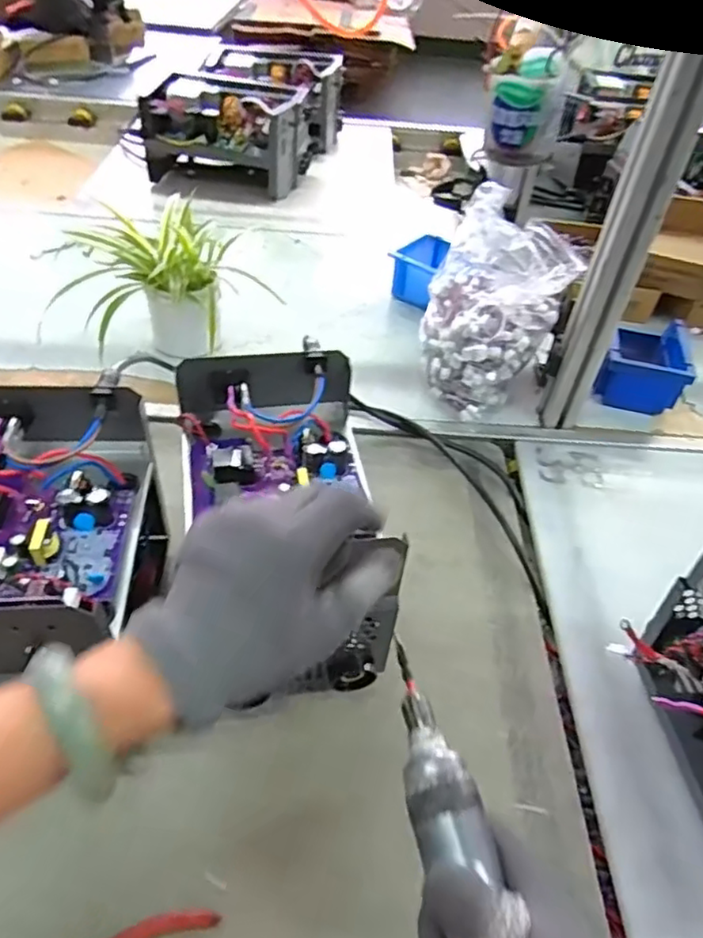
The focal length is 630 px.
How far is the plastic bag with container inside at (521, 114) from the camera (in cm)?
52.2
